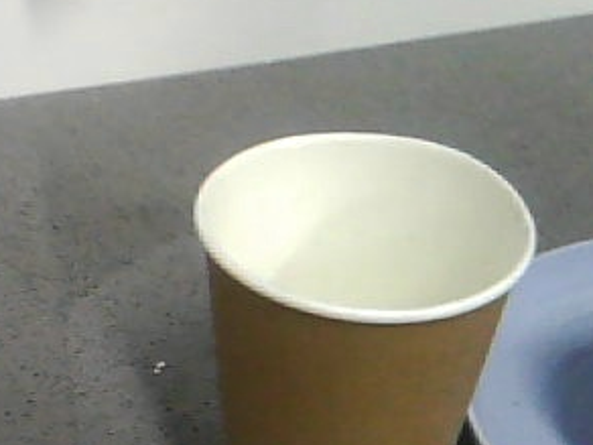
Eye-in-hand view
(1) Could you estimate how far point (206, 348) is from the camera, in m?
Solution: About 0.415 m.
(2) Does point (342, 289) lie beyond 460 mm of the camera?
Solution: No
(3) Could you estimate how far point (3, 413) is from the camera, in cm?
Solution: 37.2 cm from the camera.
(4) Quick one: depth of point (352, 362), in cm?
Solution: It's about 23.9 cm away.
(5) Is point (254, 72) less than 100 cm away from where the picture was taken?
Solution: Yes
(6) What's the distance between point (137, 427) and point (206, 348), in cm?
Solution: Looks like 5.4 cm.
